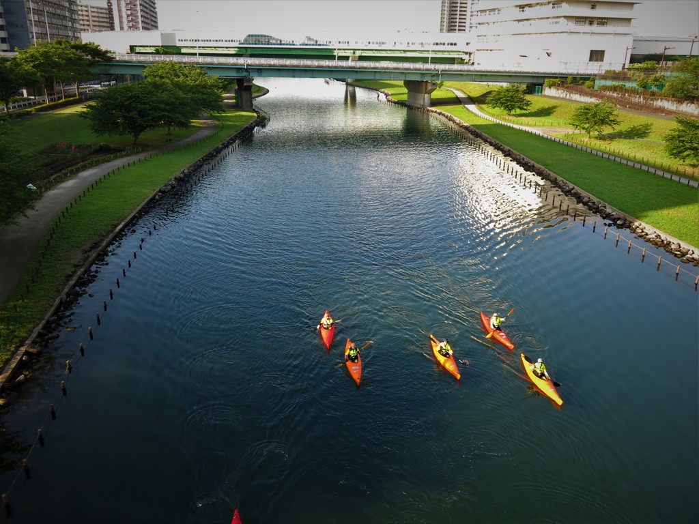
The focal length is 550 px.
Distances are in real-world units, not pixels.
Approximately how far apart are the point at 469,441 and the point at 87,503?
15898 mm

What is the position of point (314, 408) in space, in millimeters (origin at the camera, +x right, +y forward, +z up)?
(-1693, 26422, -7050)

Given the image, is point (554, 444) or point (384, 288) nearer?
point (554, 444)

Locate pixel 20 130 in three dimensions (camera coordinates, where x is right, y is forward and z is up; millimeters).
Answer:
(-47168, 78750, 18857)

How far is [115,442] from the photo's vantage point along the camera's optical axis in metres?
24.4

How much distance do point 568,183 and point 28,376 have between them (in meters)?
57.0

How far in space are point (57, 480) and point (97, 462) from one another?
1574 millimetres

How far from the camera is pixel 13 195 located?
3859cm

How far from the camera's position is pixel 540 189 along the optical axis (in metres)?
65.4

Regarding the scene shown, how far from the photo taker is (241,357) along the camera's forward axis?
30406mm

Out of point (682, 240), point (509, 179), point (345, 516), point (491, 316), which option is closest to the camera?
point (345, 516)

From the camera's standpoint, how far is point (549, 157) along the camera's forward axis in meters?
76.9

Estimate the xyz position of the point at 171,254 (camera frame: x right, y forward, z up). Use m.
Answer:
(-14.47, 44.66, 0.64)

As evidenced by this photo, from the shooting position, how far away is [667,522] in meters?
20.7

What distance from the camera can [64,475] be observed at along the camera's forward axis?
22594 millimetres

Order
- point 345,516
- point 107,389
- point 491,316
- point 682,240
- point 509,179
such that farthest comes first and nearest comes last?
point 509,179
point 682,240
point 491,316
point 107,389
point 345,516

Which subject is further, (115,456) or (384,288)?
(384,288)

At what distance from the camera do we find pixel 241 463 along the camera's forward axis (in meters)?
23.1

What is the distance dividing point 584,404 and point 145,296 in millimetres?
28030

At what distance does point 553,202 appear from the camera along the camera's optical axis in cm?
6003

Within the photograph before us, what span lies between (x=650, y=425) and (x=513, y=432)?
6547mm

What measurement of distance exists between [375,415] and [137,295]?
20.2 metres
